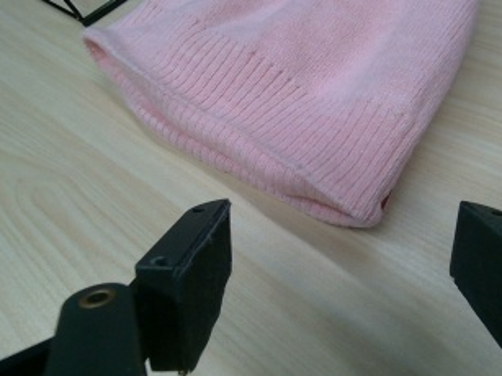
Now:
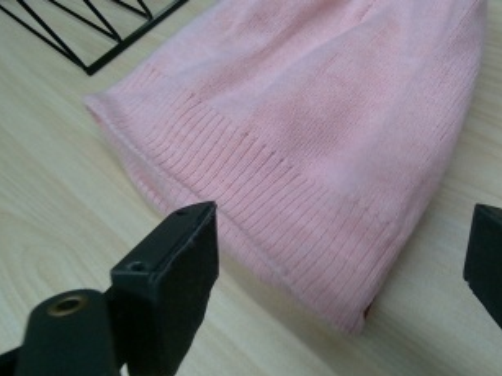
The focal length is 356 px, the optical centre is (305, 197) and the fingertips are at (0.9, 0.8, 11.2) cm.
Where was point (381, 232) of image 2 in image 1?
[396, 124]
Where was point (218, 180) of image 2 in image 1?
[225, 99]
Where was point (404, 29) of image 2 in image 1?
out of view
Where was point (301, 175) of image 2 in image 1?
[309, 94]
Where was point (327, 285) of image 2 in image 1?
[343, 175]
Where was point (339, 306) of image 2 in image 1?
[356, 192]
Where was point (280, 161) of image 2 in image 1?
[288, 79]
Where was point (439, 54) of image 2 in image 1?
out of view
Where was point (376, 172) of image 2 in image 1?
[389, 72]
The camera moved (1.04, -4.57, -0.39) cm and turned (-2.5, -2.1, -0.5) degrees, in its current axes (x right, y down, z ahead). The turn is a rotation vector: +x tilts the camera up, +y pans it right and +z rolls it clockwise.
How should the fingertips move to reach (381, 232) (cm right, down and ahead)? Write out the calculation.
In image 1: (396, 124)
Lens distortion: small
With the camera's turn undone = (396, 124) rotated by (2.5, 2.1, 0.5) degrees = (412, 108)
Parallax in y = 108 - 232 = -124 px
Pixels from centre = 108 - 197 = -89 px
Depth = (focal length · move down - pixels from centre · move ahead) / parallax = (356 · (-4.57) - (-89) · (-0.39)) / (-124) = (-1626.92 - 34.71) / (-124) = -1661.63 / (-124) = 13.4 cm
Right of the camera = (x - centre x) · depth / focal length = (381 - 305) · 13.4 / 356 = 2.9 cm
Down from the camera = (y - centre y) · depth / focal length = (232 - 197) · 13.4 / 356 = 1.3 cm
From the fingertips = (right, down, depth) - fingertips = (2.9, 1.3, 13.4) - (0.9, 0.8, 11.2) = (2.0, 0.5, 2.2) cm
Between the fingers? no
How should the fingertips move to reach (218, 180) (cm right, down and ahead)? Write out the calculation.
In image 1: (225, 99)
Lens distortion: small
With the camera's turn undone = (225, 99) rotated by (2.5, 2.1, 0.5) degrees = (239, 82)
Parallax in y = 82 - 180 = -98 px
Pixels from centre = 82 - 197 = -115 px
Depth = (focal length · move down - pixels from centre · move ahead) / parallax = (356 · (-4.57) - (-115) · (-0.39)) / (-98) = (-1626.92 - 44.85) / (-98) = -1671.77 / (-98) = 17.1 cm
Right of the camera = (x - centre x) · depth / focal length = (218 - 305) · 17.1 / 356 = -4.2 cm
Down from the camera = (y - centre y) · depth / focal length = (180 - 197) · 17.1 / 356 = -0.8 cm
From the fingertips = (right, down, depth) - fingertips = (-4.2, -0.8, 17.1) - (0.9, 0.8, 11.2) = (-5.1, -1.6, 5.9) cm
Between the fingers? no
